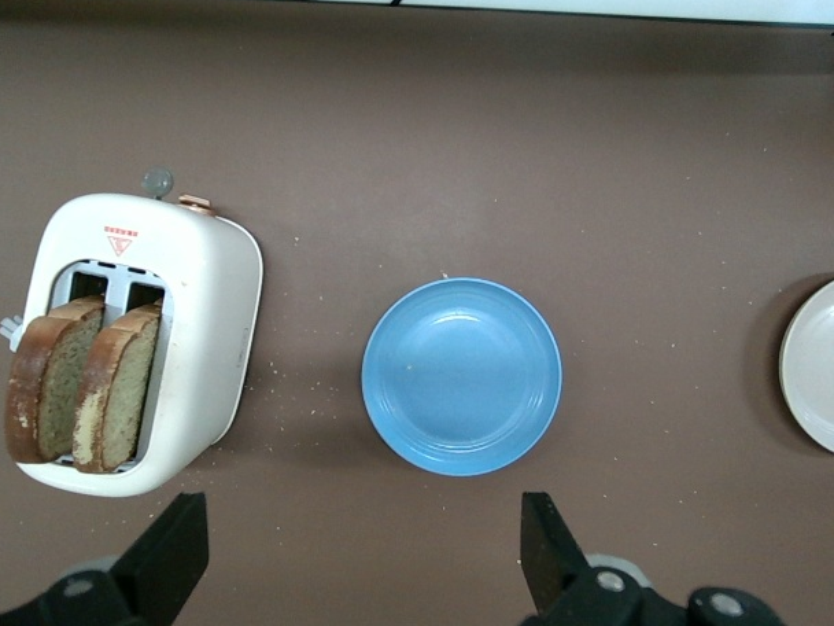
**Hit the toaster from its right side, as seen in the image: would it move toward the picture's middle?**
No.

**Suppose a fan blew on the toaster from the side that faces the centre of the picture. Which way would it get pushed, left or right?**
Left.

